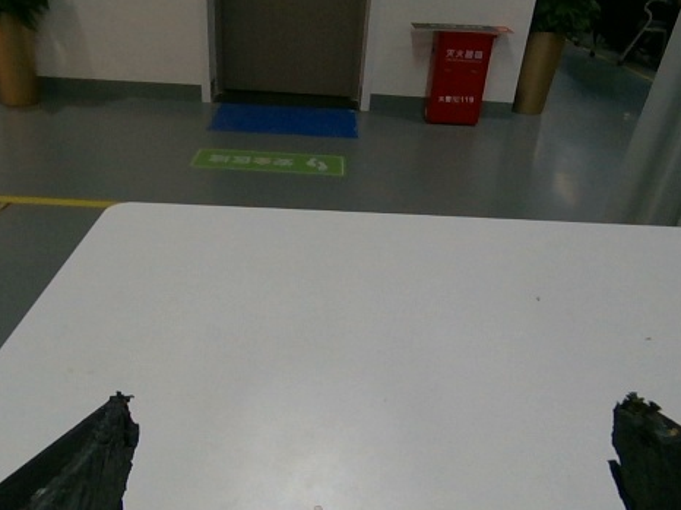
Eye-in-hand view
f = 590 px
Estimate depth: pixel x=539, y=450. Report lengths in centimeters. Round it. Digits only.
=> 39
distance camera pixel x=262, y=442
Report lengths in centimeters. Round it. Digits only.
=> 38
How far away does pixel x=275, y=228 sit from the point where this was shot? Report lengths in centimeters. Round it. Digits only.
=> 68
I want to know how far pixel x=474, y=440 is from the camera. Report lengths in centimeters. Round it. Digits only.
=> 39
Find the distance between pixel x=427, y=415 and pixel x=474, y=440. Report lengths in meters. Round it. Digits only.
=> 0.04
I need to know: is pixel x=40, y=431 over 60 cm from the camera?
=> no
